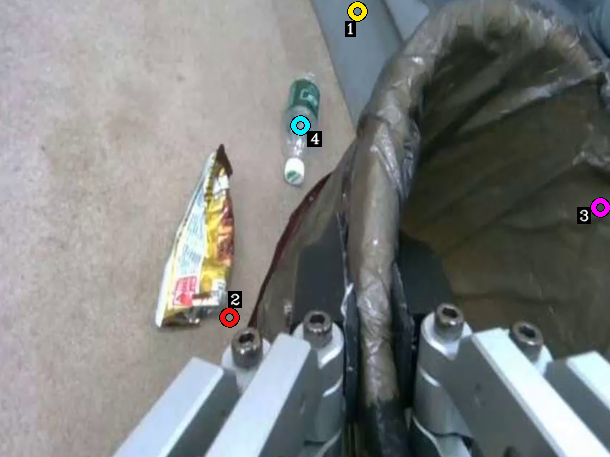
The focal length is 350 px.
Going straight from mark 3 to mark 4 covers 439 millimetres.
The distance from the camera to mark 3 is 207 millimetres.
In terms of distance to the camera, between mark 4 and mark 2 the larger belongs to mark 4.
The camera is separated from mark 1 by 668 millimetres.
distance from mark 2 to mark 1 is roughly 494 millimetres
